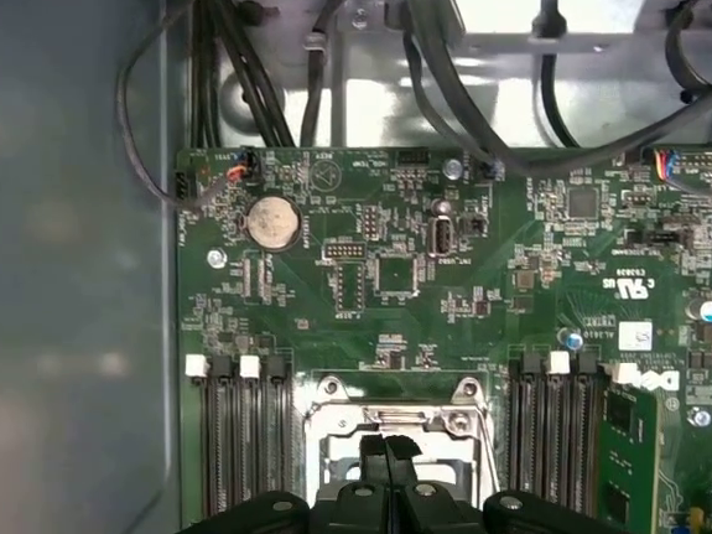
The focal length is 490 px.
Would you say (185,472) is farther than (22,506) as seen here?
Yes

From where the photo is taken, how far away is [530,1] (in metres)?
0.112

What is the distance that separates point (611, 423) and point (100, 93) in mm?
209

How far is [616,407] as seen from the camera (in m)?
0.180

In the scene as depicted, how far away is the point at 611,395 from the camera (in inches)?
7.21

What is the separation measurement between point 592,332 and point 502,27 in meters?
0.132

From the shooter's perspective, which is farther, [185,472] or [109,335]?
[185,472]

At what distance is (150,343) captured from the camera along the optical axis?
0.181 m

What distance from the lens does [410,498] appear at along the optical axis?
0.109 meters

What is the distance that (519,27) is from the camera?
0.370ft

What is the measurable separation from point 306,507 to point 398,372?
0.094 m

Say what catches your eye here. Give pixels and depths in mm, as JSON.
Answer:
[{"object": "green circuit board", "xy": [372, 278], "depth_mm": 197}]

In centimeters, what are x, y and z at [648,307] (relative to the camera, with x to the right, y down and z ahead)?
(11.7, 1.6, 19.5)

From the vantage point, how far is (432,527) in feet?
0.307

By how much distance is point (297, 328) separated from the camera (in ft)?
0.652

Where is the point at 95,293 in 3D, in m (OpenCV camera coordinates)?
(-0.077, 0.008, 0.145)

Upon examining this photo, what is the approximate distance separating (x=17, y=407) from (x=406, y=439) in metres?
0.106

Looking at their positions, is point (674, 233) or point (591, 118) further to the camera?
point (591, 118)
